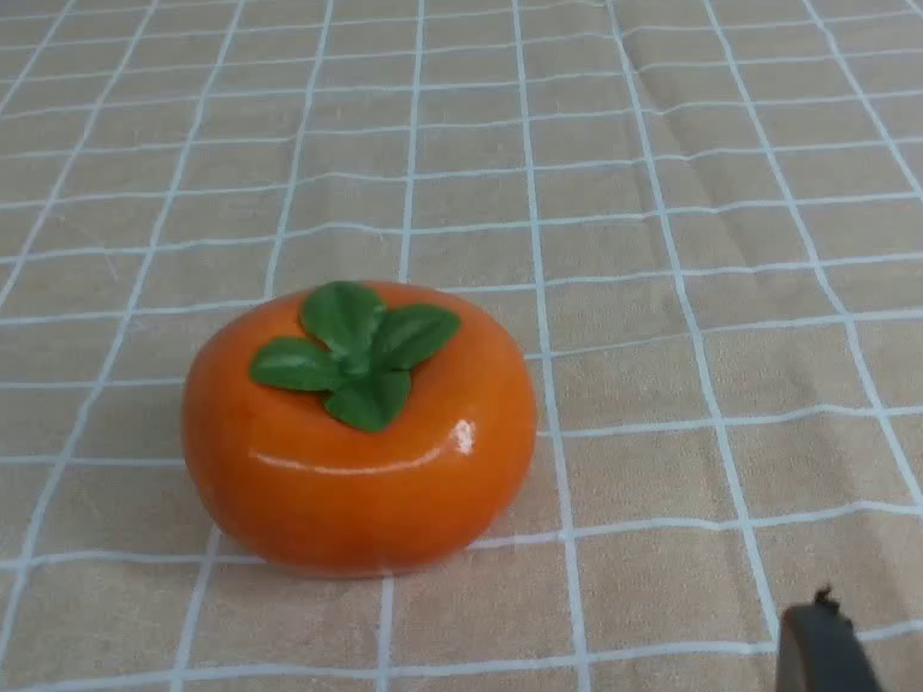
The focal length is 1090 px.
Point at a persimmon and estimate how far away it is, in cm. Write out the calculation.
Position in the image: (359, 449)
Opposite edges: (182, 427), (536, 427)
Span in the image = 536 - 182 = 354 px
Physical span ≈ 8.8 cm
Depth = focal length × physical span / span in the image = 1090 × 8.8 / 354 = 27.1 cm
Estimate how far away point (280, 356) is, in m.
0.265
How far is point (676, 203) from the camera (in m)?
0.418
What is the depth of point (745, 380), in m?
0.339
